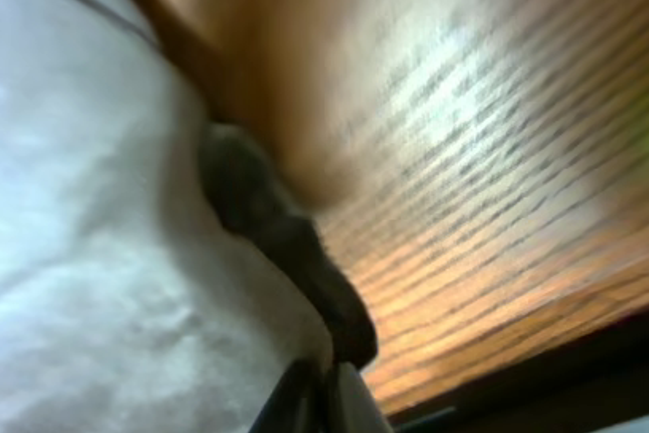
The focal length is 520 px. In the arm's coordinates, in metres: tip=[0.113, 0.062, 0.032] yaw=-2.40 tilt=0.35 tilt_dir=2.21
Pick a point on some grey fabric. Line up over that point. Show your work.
Grey fabric: at (61, 335)
Where the gripper would land: (327, 218)
Offset right in the image ≈ -0.080 m
Offset up in the image ≈ -0.046 m
Image right, in the arm's axes = (cos(yaw), sin(yaw)) = (cos(-2.40), sin(-2.40)) = (-0.737, -0.675)
Image up, in the arm's axes = (-sin(yaw), cos(yaw)) = (0.675, -0.737)
Move = offset right × image right + offset up × image up = -0.080 × (-0.737, -0.675) + (-0.046) × (0.675, -0.737) = (0.028, 0.088) m
Target = tip + move = (0.113, 0.062) + (0.028, 0.088) = (0.141, 0.150) m
Length of the move = √(0.028² + 0.088²) = 0.092 m
Lined up to begin with (within 0.02 m)? 0.092 ≥ 0.02, so no
